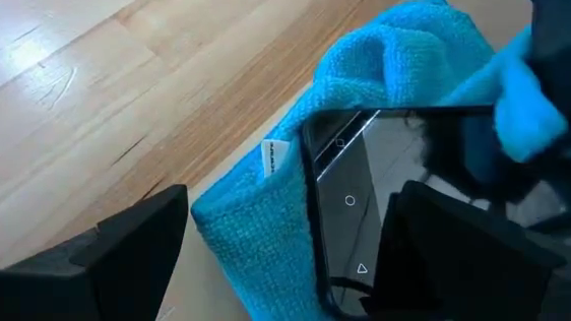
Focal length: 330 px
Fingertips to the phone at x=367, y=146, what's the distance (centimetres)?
roughly 3.6 centimetres
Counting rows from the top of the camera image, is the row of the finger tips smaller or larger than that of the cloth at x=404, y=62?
larger
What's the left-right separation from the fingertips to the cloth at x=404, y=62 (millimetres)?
45 millimetres right
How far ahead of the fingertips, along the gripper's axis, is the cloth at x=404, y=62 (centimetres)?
roughly 3.9 centimetres
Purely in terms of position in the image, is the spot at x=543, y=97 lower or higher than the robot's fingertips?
higher
